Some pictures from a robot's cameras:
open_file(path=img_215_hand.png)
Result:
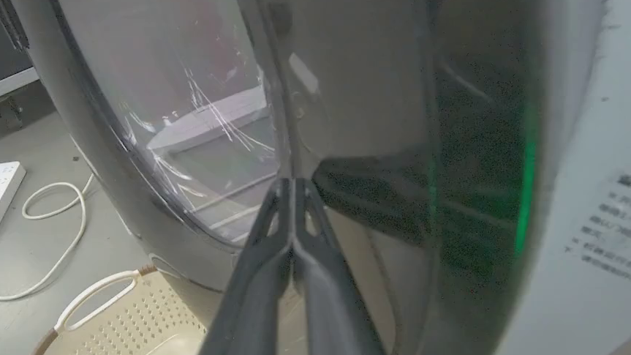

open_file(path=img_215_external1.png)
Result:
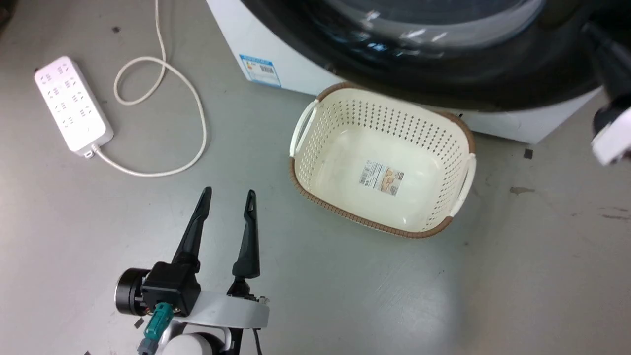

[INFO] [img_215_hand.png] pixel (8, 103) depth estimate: 94.7 centimeters
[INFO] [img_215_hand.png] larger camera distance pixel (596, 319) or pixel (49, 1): pixel (49, 1)
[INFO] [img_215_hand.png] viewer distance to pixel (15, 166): 84.2 centimeters
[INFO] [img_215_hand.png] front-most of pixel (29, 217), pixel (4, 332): pixel (4, 332)
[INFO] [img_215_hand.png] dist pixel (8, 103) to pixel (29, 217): 44.0 centimeters
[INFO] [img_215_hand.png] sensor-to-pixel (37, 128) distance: 101.5 centimeters
